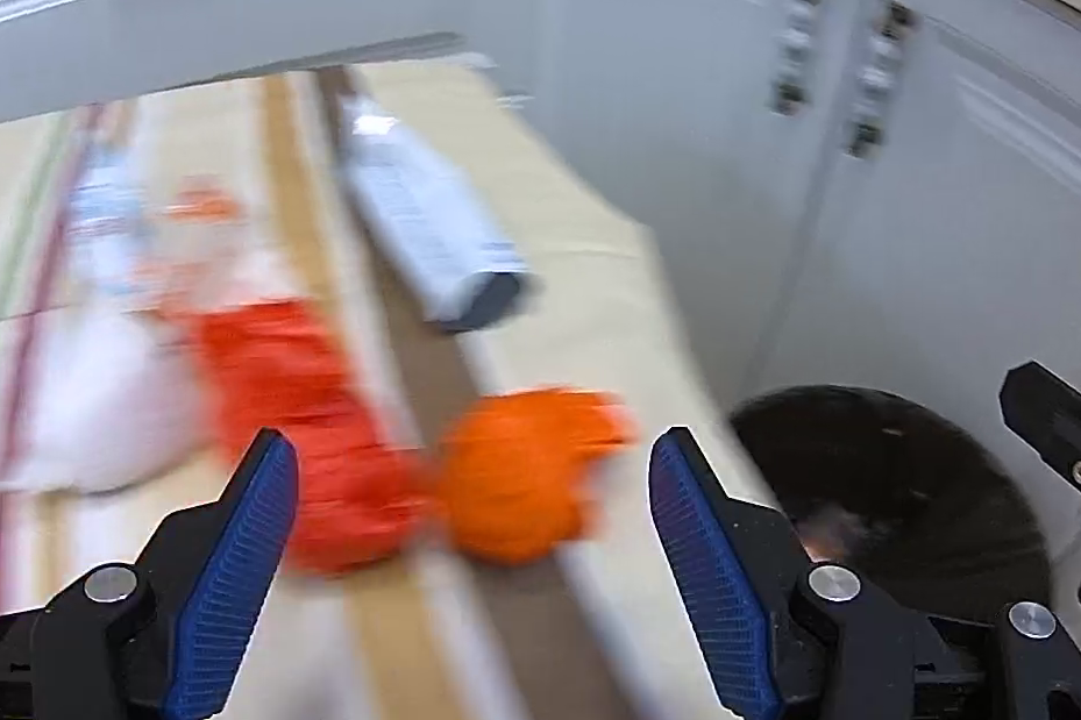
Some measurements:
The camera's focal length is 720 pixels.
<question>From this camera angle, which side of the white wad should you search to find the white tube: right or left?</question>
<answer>Right</answer>
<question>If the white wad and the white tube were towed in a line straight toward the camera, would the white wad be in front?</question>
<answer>Yes</answer>
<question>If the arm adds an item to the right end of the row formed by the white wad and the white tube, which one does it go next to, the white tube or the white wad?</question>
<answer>The white tube</answer>
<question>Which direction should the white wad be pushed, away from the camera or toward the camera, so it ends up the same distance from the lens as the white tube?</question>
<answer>Away from the camera</answer>
